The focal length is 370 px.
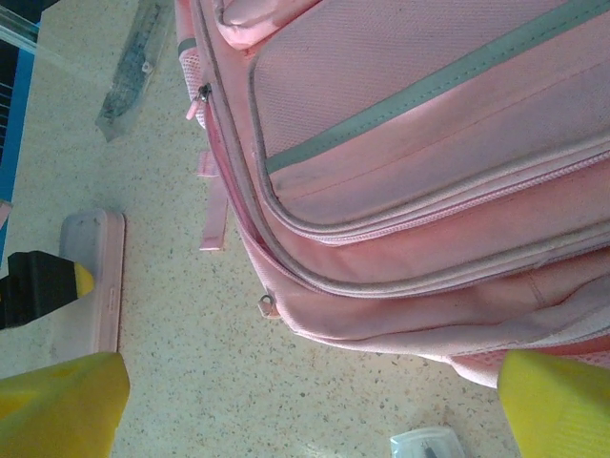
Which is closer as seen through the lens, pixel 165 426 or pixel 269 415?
pixel 269 415

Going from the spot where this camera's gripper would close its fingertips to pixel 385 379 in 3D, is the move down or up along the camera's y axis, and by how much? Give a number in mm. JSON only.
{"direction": "down", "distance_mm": 65}

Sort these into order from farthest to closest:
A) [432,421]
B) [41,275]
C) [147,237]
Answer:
[147,237]
[41,275]
[432,421]

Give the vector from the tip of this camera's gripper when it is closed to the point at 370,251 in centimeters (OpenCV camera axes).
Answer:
(2.9, -2.6, 8.4)

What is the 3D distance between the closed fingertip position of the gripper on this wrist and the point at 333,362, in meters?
0.192

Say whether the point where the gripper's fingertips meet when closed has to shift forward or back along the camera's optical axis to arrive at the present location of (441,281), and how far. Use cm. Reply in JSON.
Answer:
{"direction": "forward", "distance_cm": 7.2}

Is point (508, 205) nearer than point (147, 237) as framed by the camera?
Yes

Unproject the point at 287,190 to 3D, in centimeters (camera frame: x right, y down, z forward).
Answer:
(-1.0, -2.2, 19.4)

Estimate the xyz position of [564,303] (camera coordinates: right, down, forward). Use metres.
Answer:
(0.103, 0.028, 0.148)

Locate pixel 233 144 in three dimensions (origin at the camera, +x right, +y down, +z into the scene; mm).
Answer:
(-46, -55, 232)

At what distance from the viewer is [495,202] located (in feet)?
0.501

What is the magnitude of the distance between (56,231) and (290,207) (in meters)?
0.457

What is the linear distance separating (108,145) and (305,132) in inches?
14.83

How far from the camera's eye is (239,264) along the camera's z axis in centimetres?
33.3

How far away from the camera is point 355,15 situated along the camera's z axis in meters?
0.184

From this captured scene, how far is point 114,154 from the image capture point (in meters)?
0.457

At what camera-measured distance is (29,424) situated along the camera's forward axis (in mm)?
64

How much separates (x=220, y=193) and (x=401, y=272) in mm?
228

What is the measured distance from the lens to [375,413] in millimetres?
253

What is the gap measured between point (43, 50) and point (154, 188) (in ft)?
1.362

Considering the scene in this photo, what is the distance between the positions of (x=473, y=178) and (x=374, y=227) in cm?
4.6

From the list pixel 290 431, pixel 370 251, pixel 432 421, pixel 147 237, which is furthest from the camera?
pixel 147 237

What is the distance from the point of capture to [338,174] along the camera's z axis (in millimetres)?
178

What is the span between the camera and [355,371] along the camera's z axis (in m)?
0.264

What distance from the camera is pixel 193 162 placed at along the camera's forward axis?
15.03 inches

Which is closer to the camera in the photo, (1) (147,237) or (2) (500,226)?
(2) (500,226)

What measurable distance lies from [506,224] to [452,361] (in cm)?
7.1
